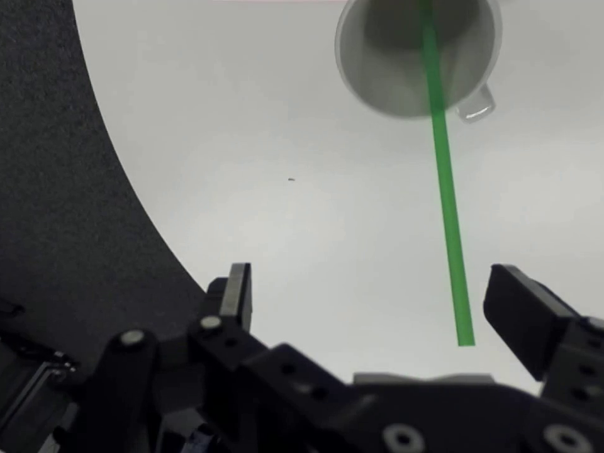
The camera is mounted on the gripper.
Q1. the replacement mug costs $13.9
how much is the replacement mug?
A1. $13.9

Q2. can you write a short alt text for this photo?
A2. a robot gripper's view of a mug and a green strip on a white tabletop.

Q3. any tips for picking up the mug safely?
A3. grip it gently and keep it upright

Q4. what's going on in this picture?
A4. a black gripper is over a white surface with a light-coloured mug near the top, a long green strip running down from it, and dark grey flooring off to the left.

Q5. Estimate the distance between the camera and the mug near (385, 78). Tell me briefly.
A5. Looks like 11.2 inches.

